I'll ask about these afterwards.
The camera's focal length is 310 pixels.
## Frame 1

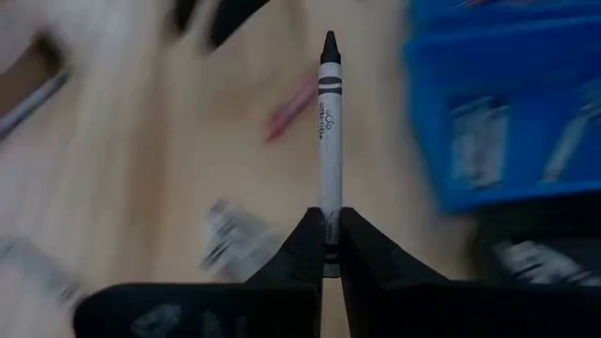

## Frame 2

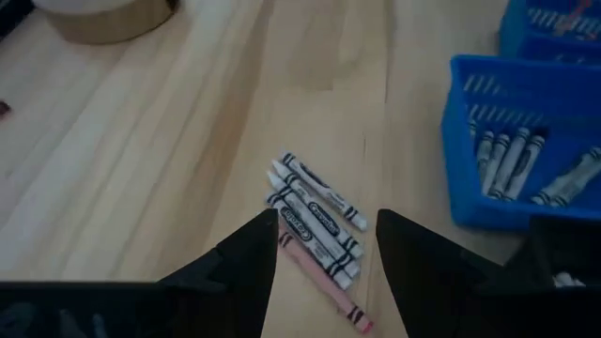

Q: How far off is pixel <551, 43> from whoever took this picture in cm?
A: 21.7 centimetres
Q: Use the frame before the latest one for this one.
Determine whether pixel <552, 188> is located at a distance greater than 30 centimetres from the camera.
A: no
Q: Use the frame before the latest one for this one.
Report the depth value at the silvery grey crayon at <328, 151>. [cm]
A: 10.0 centimetres
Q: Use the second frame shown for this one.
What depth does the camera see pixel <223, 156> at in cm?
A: 23.4 centimetres
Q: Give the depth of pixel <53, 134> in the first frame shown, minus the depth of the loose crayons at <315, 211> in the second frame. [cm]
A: 4.7 centimetres
